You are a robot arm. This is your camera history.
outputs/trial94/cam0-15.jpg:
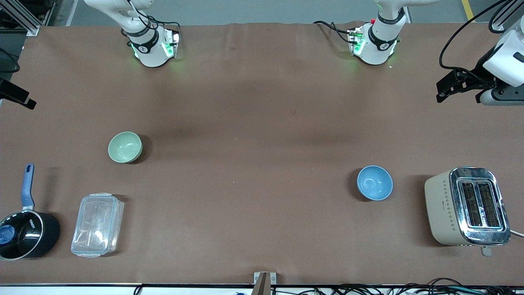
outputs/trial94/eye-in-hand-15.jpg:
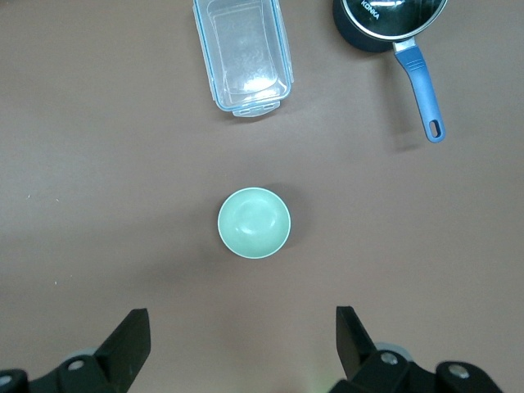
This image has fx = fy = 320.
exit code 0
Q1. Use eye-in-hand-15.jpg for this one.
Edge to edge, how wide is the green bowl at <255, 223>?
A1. 14 centimeters

